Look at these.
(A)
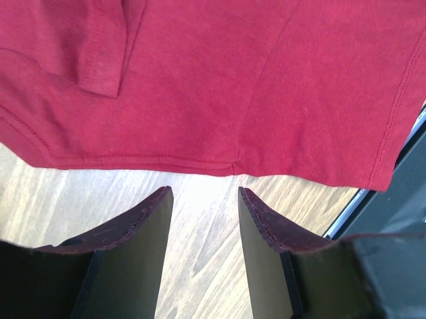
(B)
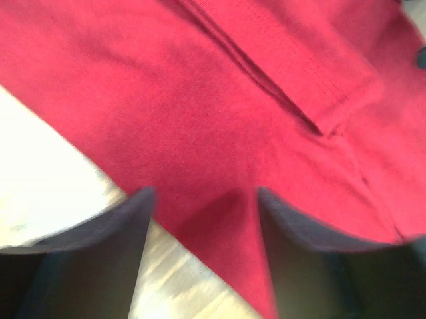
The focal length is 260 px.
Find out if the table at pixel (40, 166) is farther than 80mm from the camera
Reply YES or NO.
YES.
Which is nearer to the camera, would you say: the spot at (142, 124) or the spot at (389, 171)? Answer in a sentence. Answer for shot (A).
Of the spot at (142, 124) and the spot at (389, 171), the one in front from the camera's view is the spot at (142, 124).
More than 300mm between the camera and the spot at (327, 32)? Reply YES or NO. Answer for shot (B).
NO.
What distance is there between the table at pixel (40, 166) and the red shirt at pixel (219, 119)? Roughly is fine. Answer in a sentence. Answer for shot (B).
Taking depth into account, the table at pixel (40, 166) and the red shirt at pixel (219, 119) are 110mm apart.
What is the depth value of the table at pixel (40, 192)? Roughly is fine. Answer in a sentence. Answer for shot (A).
The distance from the camera to the table at pixel (40, 192) comes out to 225mm.
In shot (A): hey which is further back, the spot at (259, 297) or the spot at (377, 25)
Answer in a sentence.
Ranking the spot at (259, 297) and the spot at (377, 25) by depth, the farther comes out as the spot at (377, 25).
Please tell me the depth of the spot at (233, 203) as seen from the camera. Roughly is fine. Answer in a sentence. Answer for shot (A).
Relative to the camera, the spot at (233, 203) sits at a depth of 254mm.
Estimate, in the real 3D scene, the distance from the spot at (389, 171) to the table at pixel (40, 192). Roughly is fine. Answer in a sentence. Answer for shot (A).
The 3D distance between the spot at (389, 171) and the table at pixel (40, 192) comes to 327mm.
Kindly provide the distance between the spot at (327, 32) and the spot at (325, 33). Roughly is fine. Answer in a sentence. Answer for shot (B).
As the crow flies, the spot at (327, 32) to the spot at (325, 33) is 2mm.
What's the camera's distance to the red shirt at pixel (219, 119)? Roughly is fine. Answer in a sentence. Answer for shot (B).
The distance from the camera to the red shirt at pixel (219, 119) is 170mm.
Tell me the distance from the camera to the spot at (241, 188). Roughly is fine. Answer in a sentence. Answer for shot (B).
Relative to the camera, the spot at (241, 188) sits at a depth of 178mm.
